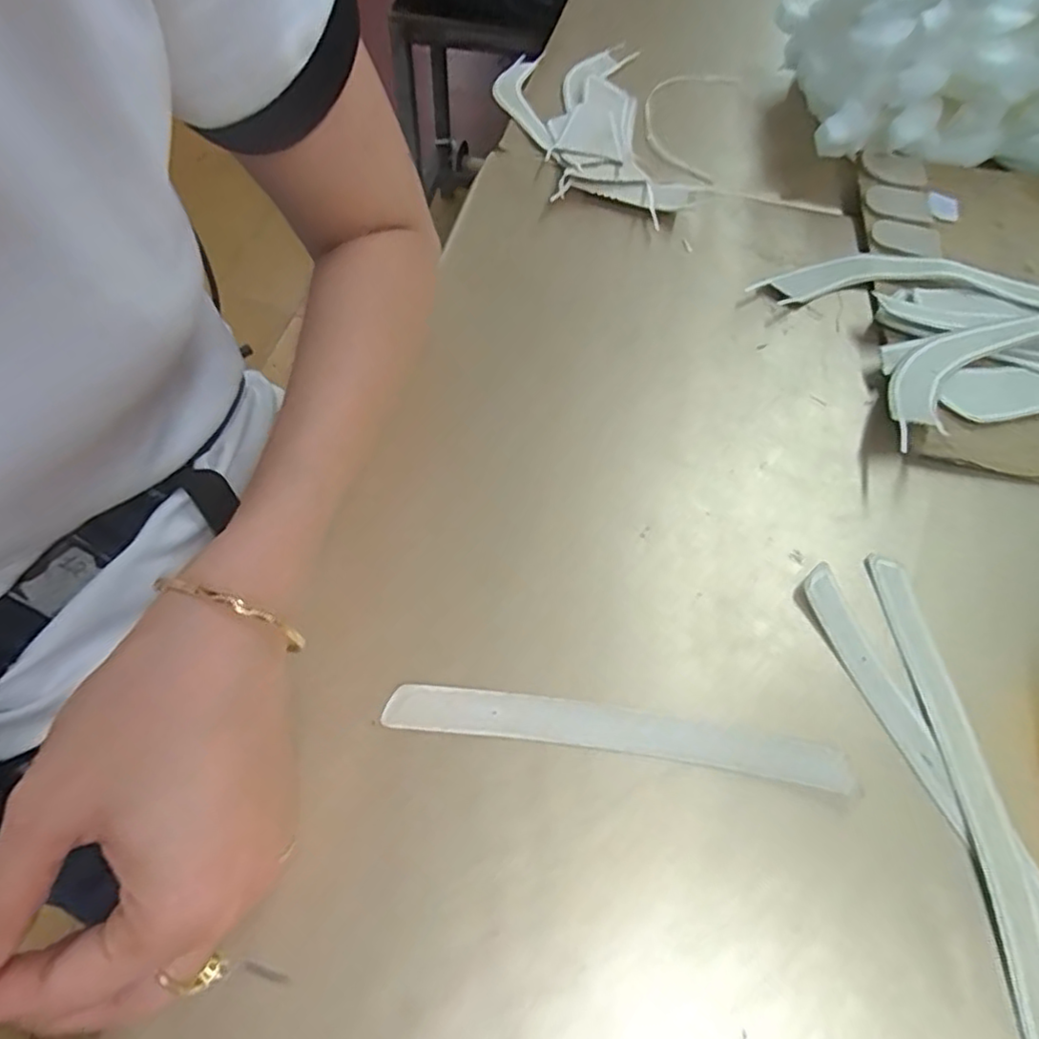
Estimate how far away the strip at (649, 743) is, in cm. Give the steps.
Opposite edges: (387, 702), (851, 770)
Real span ≈ 19.7 cm
Apparent span = √((851 - 387)² + (770 - 702)²) = 469 px
Focal length ≈ 640 px
Depth = focal length × real span / apparent span = 640 × 19.7 / 469 = 26.9 cm
